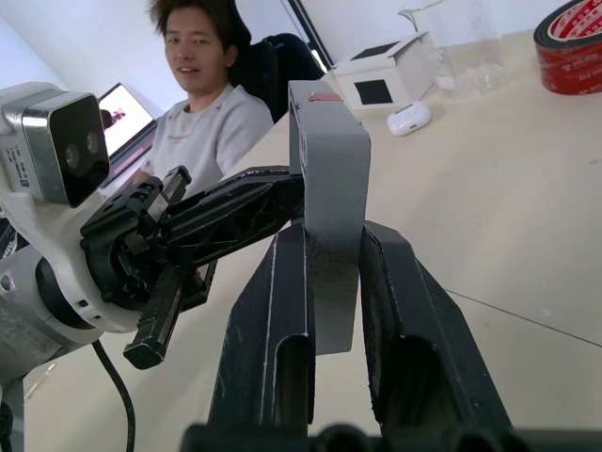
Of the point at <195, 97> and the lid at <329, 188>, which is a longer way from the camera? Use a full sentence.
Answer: In terms of distance to the camera, between the point at <195, 97> and the lid at <329, 188> the larger belongs to the point at <195, 97>.
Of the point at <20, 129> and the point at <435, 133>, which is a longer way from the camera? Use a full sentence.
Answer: In terms of distance to the camera, between the point at <20, 129> and the point at <435, 133> the larger belongs to the point at <435, 133>.
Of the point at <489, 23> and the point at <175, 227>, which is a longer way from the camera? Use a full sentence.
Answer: In terms of distance to the camera, between the point at <489, 23> and the point at <175, 227> the larger belongs to the point at <489, 23>.
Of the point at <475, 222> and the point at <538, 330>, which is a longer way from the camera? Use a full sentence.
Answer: In terms of distance to the camera, between the point at <475, 222> and the point at <538, 330> the larger belongs to the point at <475, 222>.
